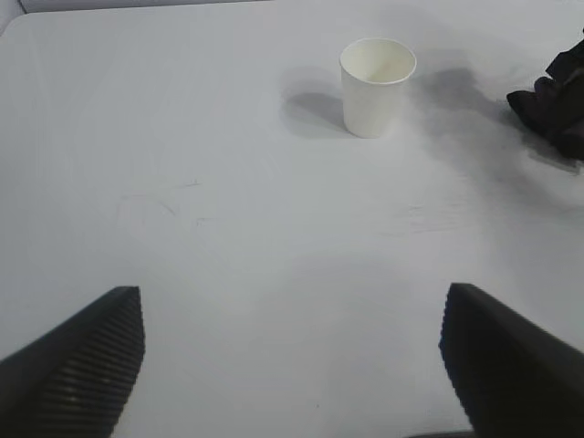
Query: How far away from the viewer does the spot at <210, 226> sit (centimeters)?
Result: ~44 cm
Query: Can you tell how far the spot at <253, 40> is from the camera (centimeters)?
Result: ~61 cm
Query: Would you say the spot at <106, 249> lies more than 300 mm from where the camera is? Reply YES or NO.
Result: YES
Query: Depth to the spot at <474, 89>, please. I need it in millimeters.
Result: ~547 mm
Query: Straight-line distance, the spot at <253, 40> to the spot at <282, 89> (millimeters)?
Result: ~102 mm
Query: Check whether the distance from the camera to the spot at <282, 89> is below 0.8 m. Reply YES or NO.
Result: YES
